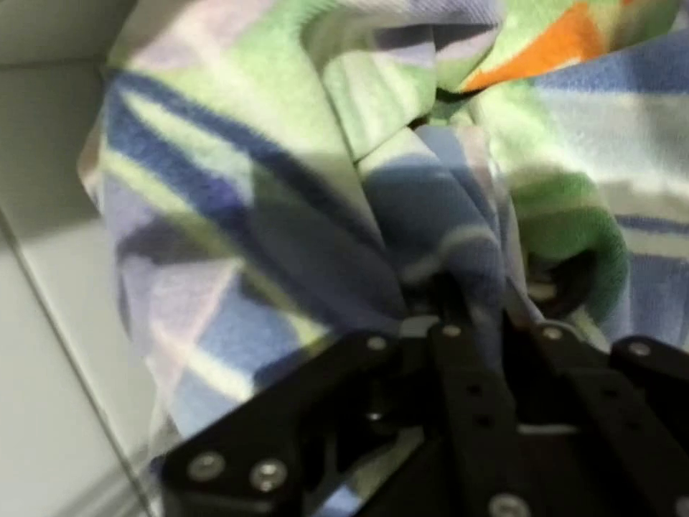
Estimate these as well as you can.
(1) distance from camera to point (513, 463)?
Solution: Approximately 7.5 cm.
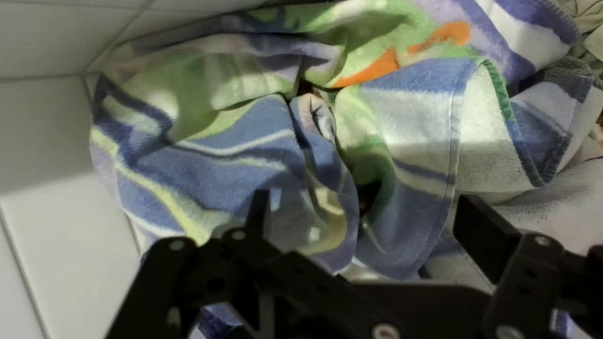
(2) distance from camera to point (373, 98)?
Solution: Approximately 27.5 cm.
